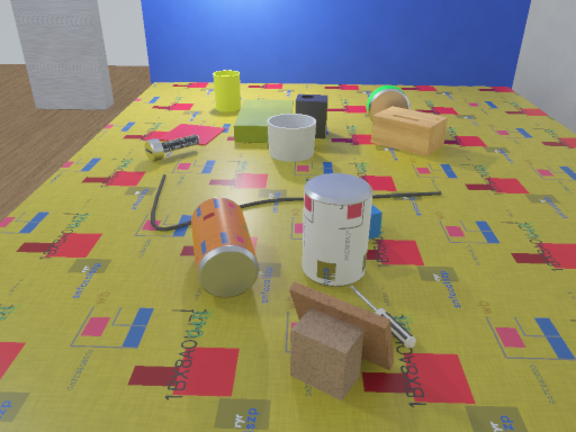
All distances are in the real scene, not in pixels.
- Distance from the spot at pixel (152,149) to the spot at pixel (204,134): 16 cm
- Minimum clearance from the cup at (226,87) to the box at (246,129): 3 cm
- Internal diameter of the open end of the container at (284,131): 8 cm
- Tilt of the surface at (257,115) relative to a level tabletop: 0°
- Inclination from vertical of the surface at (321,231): 0°
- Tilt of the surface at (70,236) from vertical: 90°
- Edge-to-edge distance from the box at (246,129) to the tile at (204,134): 3 cm
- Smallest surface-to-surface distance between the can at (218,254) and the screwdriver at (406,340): 10 cm
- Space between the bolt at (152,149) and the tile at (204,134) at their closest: 2 cm
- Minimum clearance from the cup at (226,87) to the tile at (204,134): 11 cm
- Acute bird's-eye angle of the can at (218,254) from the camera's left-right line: 77°
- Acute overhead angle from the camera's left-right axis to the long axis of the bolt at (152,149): 40°
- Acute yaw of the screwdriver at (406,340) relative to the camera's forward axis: 28°
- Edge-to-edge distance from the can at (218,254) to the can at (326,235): 6 cm
